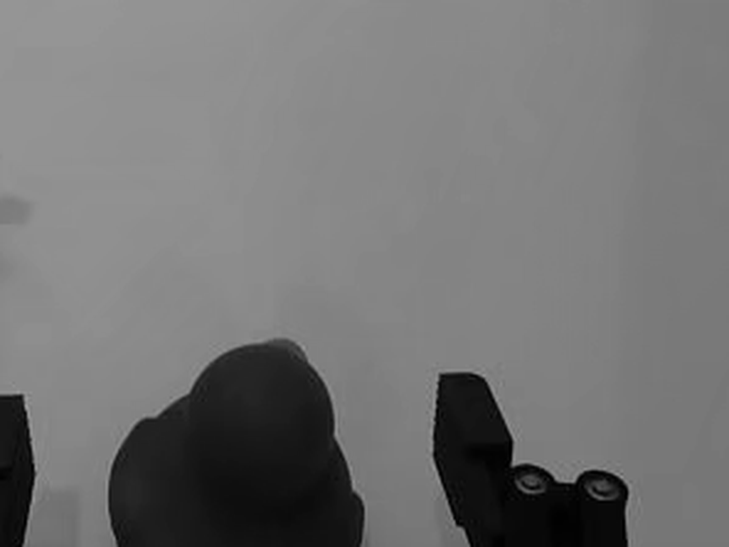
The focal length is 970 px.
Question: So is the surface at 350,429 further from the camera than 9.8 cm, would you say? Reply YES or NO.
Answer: YES.

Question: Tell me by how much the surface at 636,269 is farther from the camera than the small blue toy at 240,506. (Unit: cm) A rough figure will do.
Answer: Approximately 9 cm.

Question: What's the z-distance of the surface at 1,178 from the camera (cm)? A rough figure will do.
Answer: Approximately 23 cm.

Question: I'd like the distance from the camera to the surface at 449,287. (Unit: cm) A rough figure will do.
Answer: Approximately 24 cm.

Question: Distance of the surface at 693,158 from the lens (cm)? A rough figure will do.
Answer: Approximately 27 cm.

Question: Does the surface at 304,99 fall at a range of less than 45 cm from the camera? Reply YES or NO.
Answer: YES.

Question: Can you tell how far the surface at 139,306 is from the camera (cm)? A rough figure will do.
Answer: Approximately 22 cm.

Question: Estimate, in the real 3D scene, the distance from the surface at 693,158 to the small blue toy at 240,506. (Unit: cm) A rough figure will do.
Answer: Approximately 17 cm.

